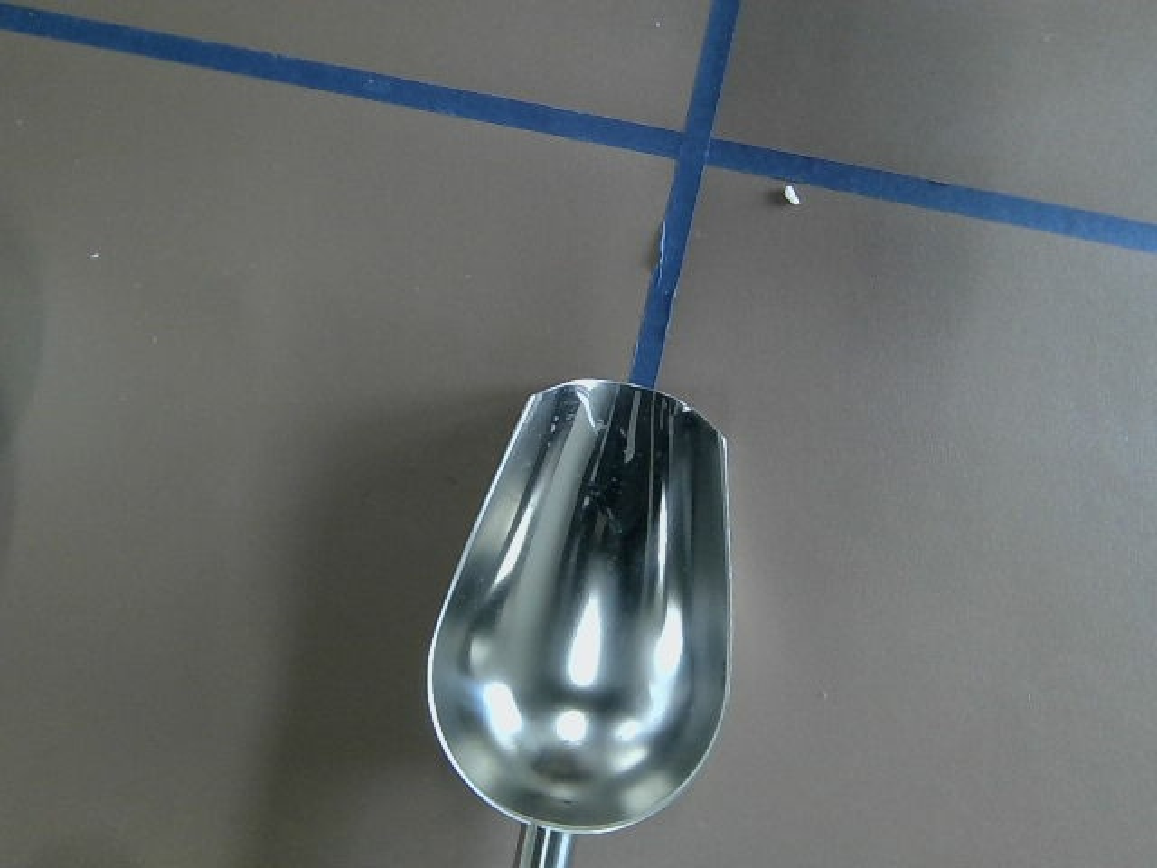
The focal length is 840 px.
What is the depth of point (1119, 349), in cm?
29.8
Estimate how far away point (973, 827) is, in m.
0.303
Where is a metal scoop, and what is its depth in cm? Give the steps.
Location: (581, 651)
Endpoints: (579, 382), (579, 830)
Size in the image = 830 − 382 = 448 px
Actual size ≈ 14.8 cm
Distance from the camera = focal length × actual size / size in the image = 840 × 14.8 / 448 = 27.8 cm
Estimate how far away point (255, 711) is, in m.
0.317
